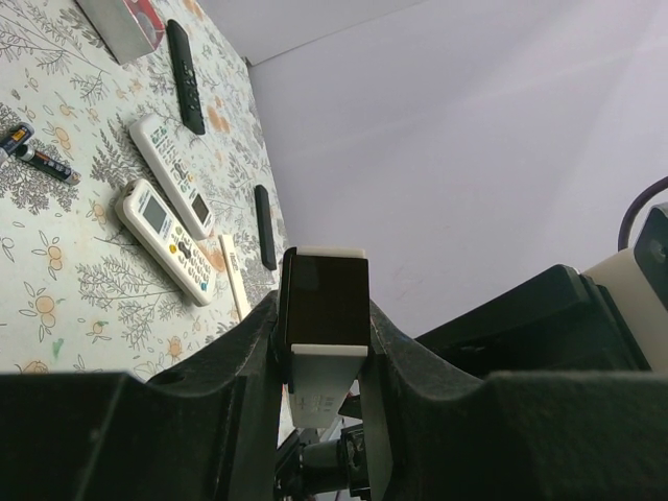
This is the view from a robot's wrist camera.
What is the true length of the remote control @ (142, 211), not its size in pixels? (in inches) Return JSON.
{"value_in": 5.2}

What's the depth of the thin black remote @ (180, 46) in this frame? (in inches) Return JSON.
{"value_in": 20.8}

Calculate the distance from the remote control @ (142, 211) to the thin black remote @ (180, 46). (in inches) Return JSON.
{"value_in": 12.1}

